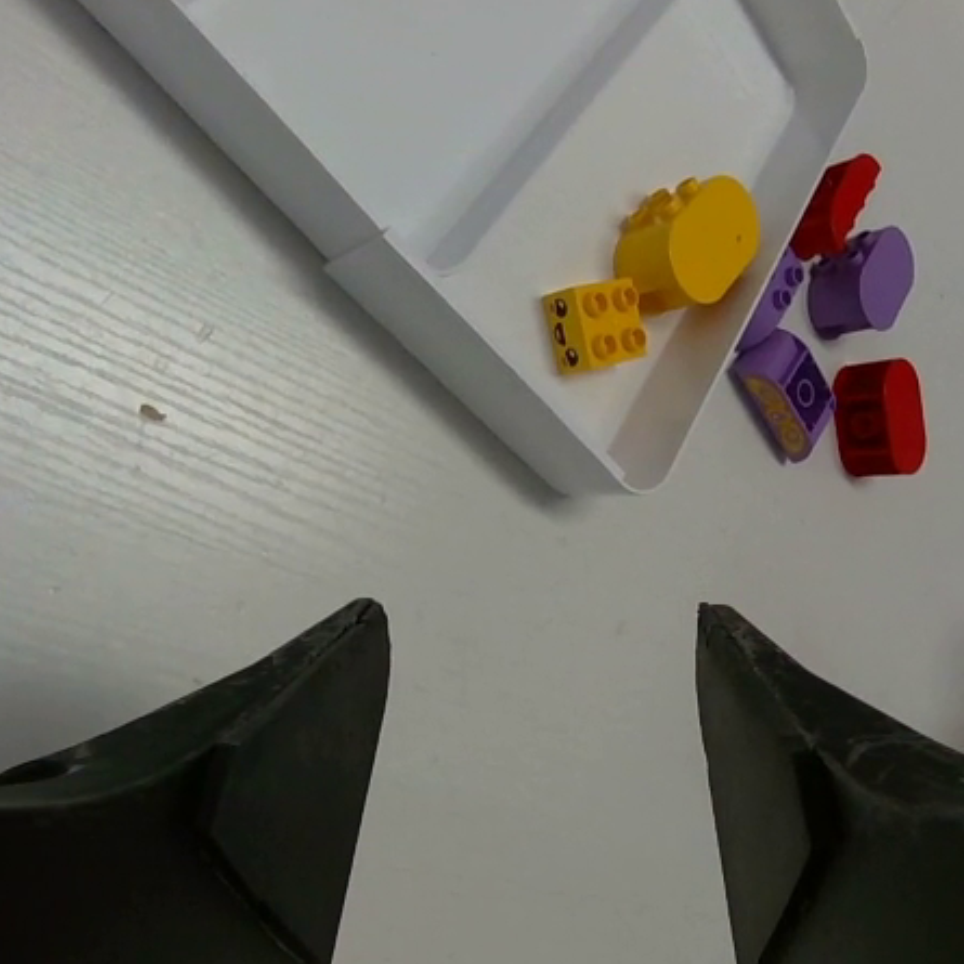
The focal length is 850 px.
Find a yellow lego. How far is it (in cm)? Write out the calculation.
Pixel: (594, 317)
Endpoints: (550, 335), (639, 316)
Size in the image = sqrt((639 - 550)**2 + (335 - 316)**2) = 91 px
True size ~ 3.6 cm
Depth = focal length * true size / size in the image = 850 * 3.6 / 91 = 33.6 cm
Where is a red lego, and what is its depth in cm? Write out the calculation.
Pixel: (843, 187)
Endpoints: (809, 258), (862, 154)
Size in the image = sqrt((862 - 809)**2 + (258 - 154)**2) = 117 px
True size ~ 5.9 cm
Depth = focal length * true size / size in the image = 850 * 5.9 / 117 = 42.9 cm
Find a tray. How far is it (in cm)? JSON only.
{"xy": [460, 150], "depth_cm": 30.4}
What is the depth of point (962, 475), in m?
0.566
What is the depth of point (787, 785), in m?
0.082
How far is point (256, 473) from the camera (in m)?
0.262
